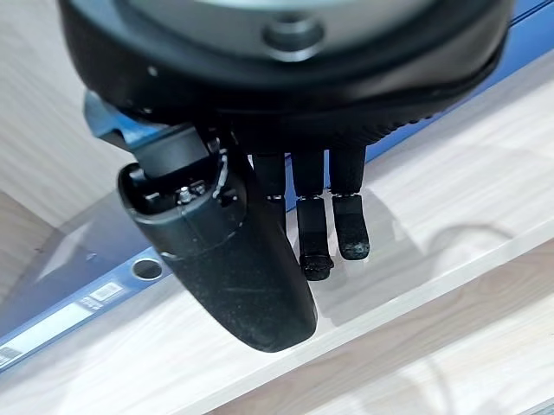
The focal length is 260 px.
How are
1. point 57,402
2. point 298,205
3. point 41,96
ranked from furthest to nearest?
point 41,96 > point 57,402 > point 298,205

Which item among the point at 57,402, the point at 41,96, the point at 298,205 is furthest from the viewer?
the point at 41,96

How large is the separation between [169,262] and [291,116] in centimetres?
4.4

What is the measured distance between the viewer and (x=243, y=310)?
0.249 feet

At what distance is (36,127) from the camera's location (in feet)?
1.22

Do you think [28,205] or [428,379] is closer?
[428,379]

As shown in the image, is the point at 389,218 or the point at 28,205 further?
the point at 28,205

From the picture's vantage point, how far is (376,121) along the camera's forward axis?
6.5 centimetres

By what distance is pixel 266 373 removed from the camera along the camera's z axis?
0.493 ft

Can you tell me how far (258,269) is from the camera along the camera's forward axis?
7.0 centimetres

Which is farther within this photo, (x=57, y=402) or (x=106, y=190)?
(x=106, y=190)

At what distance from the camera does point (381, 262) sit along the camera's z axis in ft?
0.50

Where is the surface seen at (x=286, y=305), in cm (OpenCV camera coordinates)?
(0.3, 2.8, 8.0)

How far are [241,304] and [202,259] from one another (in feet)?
0.07

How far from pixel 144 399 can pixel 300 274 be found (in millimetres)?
169

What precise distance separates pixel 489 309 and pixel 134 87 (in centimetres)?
18.6

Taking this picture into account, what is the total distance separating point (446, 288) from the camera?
0.14 metres

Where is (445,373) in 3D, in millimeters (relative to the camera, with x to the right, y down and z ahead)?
(98, 91, 152)

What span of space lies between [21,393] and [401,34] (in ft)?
1.24

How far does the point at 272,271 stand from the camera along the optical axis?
73 millimetres

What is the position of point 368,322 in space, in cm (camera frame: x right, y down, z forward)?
(5.0, 5.7, 14.1)

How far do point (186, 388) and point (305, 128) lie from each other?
177 millimetres

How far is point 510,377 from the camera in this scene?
5.79 inches
